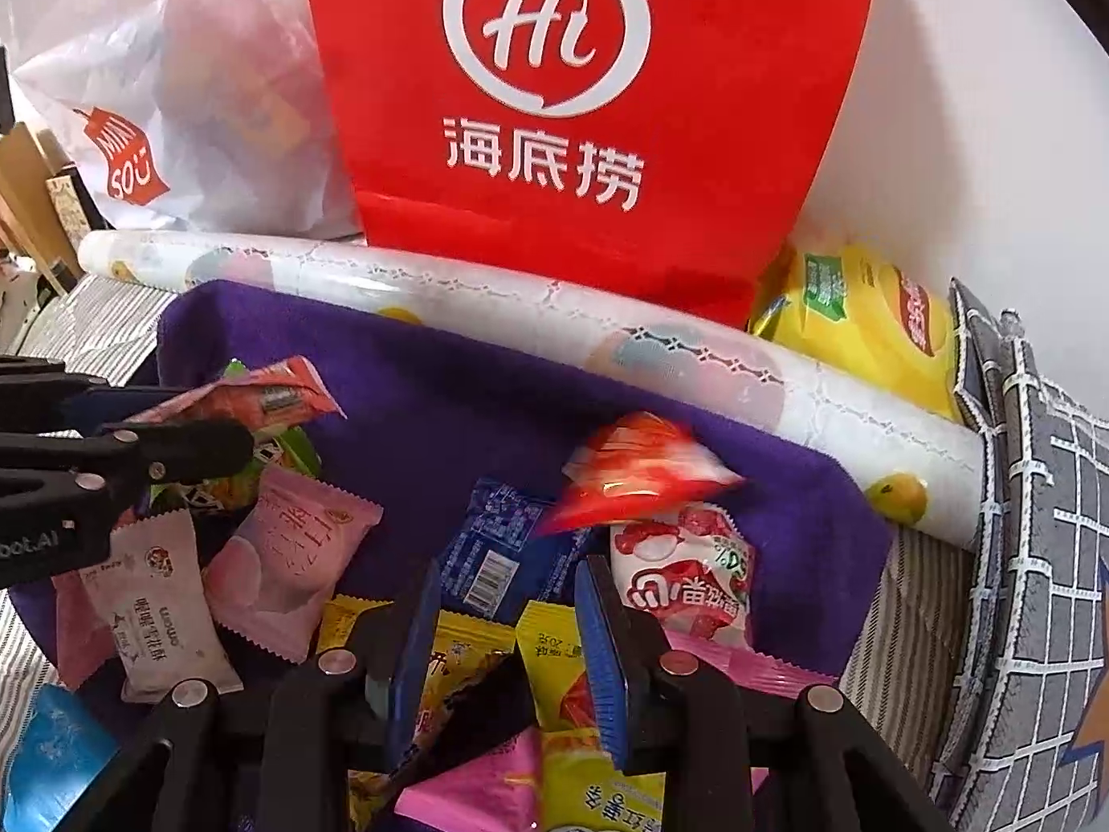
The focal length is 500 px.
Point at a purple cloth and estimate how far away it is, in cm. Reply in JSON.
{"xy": [442, 409], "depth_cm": 21.6}
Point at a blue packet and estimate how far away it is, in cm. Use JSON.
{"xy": [495, 565], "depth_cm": 17.1}
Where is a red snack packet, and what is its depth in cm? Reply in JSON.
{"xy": [642, 467], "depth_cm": 17.3}
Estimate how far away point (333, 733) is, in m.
0.062
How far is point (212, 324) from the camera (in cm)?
23.0
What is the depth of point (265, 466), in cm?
18.4
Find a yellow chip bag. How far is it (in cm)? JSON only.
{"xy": [602, 819], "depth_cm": 9.0}
